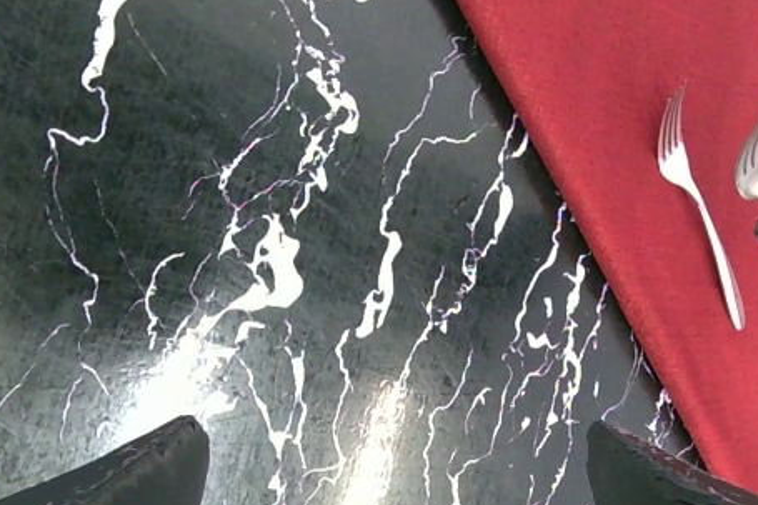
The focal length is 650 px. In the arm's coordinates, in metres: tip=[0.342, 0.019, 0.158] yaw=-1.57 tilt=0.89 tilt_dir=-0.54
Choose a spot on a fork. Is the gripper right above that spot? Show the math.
Fork: at (675, 167)
Where the gripper would land: (212, 351)
Gap right in the picture ≈ 0.289 m
Gap up in the picture ≈ 0.100 m
Picture right, in the arm's axes = (cos(yaw), sin(yaw)) = (cos(-1.57), sin(-1.57)) = (0.001, -1.000)
Picture up, in the arm's axes = (-sin(yaw), cos(yaw)) = (1.000, 0.001)
Move = gap right × picture right + gap up × picture up = 0.289 × (0.001, -1.000) + 0.100 × (1.000, 0.001) = (0.100, -0.289) m
Goal = tip + move = (0.342, 0.019) + (0.100, -0.289) = (0.442, -0.270) m
Length of the move = √(0.100² + (-0.289)²) = 0.306 m
Lined up (within 0.02 m)? 0.306 ≥ 0.02, so no
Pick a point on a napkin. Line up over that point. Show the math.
Napkin: at (593, 29)
Where the gripper would land: (212, 351)
Gap right in the picture ≈ 0.209 m
Gap up in the picture ≈ 0.166 m
Picture right, in the arm's axes = (cos(yaw), sin(yaw)) = (cos(-1.57), sin(-1.57)) = (0.001, -1.000)
Picture up, in the arm's axes = (-sin(yaw), cos(yaw)) = (1.000, 0.001)
Move = gap right × picture right + gap up × picture up = 0.209 × (0.001, -1.000) + 0.166 × (1.000, 0.001) = (0.166, -0.209) m
Goal = tip + move = (0.342, 0.019) + (0.166, -0.209) = (0.508, -0.190) m
Length of the move = √(0.166² + (-0.209)²) = 0.267 m
Lined up to begin with (within 0.02 m)? 0.267 ≥ 0.02, so no
